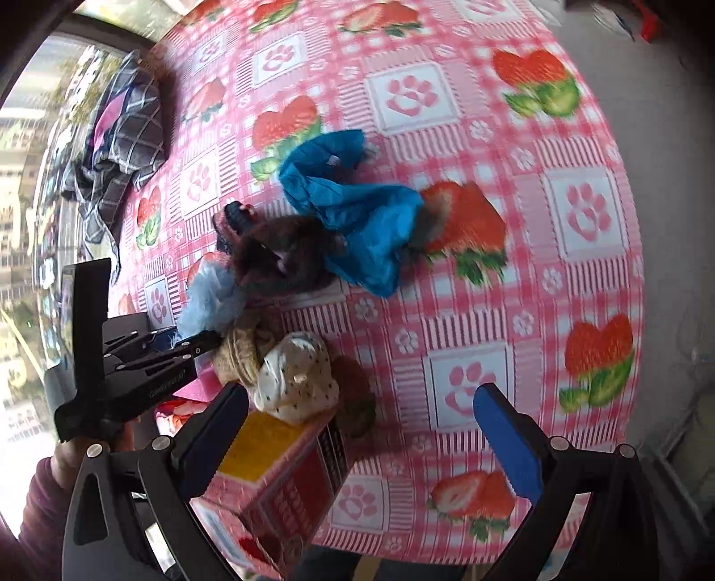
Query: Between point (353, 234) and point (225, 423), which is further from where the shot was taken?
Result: Point (353, 234) sits farther back.
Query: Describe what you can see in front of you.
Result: I see a table covered with a pink and white checked cloth, with a cluster of bunched fabric pieces in blue, dark brown, tan and dotted white on it. An open printed box sits near the bottom left, beside another black gripper-like device with a hand near it. My own gripper's fingers show at the bottom, and a window with buildings outside is on the left.
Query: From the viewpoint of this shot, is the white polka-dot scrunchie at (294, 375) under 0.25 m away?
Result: Yep.
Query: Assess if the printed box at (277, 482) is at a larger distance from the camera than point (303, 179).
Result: Nope.
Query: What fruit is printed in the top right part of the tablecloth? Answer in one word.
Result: Strawberry
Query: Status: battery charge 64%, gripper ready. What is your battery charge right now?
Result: 64%
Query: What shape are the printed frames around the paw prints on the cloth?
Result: Square
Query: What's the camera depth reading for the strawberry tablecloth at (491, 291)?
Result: Around 0.188 m.
